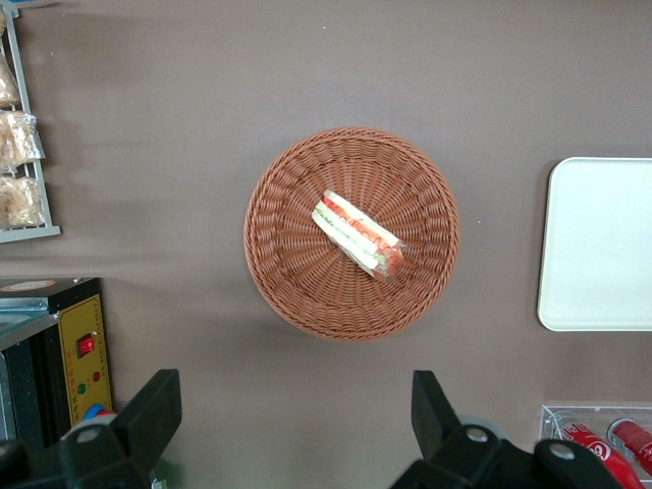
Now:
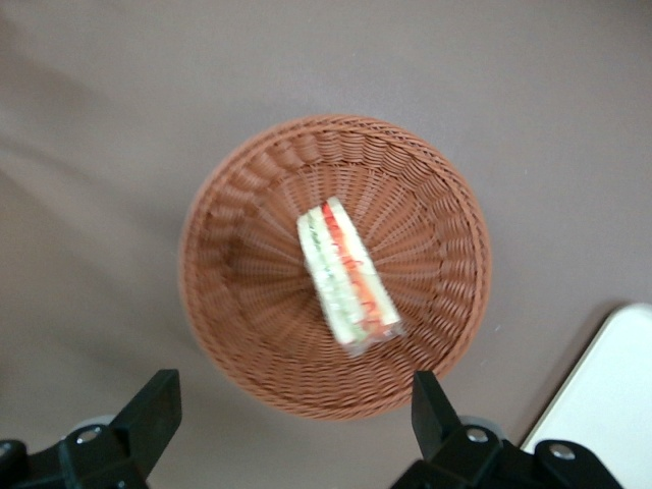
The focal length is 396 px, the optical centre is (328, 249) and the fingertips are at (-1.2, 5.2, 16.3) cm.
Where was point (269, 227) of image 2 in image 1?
[296, 230]
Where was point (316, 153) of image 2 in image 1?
[302, 168]
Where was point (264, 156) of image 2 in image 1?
[271, 186]
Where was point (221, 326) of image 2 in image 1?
[298, 306]
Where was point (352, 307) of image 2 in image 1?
[369, 246]
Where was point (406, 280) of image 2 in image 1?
[400, 219]
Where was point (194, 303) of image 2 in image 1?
[274, 298]
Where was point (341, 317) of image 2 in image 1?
[365, 254]
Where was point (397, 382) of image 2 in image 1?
[428, 287]
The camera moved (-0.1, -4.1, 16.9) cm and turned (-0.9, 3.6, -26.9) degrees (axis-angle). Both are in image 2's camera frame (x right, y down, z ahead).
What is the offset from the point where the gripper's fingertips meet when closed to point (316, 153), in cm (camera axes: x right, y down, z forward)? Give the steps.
In image 1: (302, 168)
Lens distortion: small
Corrected for the turn = (302, 168) rotated by (0.9, -3.6, 26.9) degrees = (319, 153)
Parallax in x = 319 - 316 = 3 px, too small to triangulate
Depth by eye: about 38.7 cm
Right of the camera = (x - centre x) * depth / focal length = (316 - 328) * 38.7 / 396 = -1.2 cm
Down from the camera = (y - centre y) * depth / focal length = (153 - 249) * 38.7 / 396 = -9.4 cm
Offset = (right, down, depth) - fingertips = (-1.2, -9.4, 38.7) - (-1.2, 5.2, 16.3) = (0.0, -14.6, 22.4) cm
If I closed now, would that point be between the fingertips? no
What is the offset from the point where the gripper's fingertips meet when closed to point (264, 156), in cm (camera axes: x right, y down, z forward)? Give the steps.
In image 1: (271, 186)
Lens distortion: small
Corrected for the turn = (271, 186) rotated by (0.9, -3.6, 26.9) degrees = (283, 154)
Parallax in x = 283 - 264 = 19 px
Pixels from centre = 283 - 328 = -45 px
Depth = (focal length * move right - pixels from centre * move ahead) / parallax = (396 * (-0.1) - (-45) * 16.9) / 19 = (-39.6 - (-760.5)) / 19 = 720.9 / 19 = 37.9 cm
Right of the camera = (x - centre x) * depth / focal length = (264 - 328) * 37.9 / 396 = -6.1 cm
Down from the camera = (y - centre y) * depth / focal length = (156 - 249) * 37.9 / 396 = -8.9 cm
Offset = (right, down, depth) - fingertips = (-6.1, -8.9, 37.9) - (-1.2, 5.2, 16.3) = (-4.9, -14.1, 21.6) cm
If I closed now, would that point be between the fingertips? no
